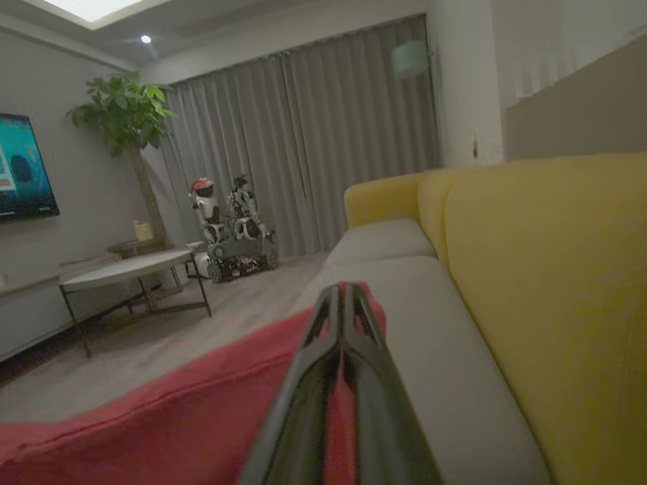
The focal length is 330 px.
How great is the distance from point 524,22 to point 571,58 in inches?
9.57

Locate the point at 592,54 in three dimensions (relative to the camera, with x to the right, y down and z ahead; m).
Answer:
(0.960, -0.677, 1.163)

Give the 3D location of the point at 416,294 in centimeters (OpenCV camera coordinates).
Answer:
(27.3, 15.3, 95.3)

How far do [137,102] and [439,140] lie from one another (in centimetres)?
273.7

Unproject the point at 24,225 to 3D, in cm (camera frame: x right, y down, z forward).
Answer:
(-203.5, -11.7, 230.8)

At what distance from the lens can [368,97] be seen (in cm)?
338.5

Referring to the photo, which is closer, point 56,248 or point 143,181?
point 56,248

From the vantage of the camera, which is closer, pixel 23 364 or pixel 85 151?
pixel 23 364

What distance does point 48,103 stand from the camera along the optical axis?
2.684 meters

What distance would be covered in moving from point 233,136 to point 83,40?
1.480 m

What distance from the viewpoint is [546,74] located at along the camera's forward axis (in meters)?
1.362

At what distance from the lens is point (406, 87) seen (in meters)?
3.300

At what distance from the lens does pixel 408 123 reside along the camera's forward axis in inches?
131.86

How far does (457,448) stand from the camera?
0.420m

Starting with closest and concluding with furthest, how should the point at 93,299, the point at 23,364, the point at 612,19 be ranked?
the point at 612,19
the point at 23,364
the point at 93,299

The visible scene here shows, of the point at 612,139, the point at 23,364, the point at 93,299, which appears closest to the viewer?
the point at 612,139

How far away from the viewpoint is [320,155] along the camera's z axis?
11.737 feet

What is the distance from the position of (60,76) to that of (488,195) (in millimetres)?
3495

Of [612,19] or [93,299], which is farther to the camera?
[93,299]

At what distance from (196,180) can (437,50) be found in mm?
2595

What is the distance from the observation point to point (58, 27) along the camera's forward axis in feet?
9.308

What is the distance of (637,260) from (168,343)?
210.4cm

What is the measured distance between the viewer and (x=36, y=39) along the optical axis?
8.723 feet
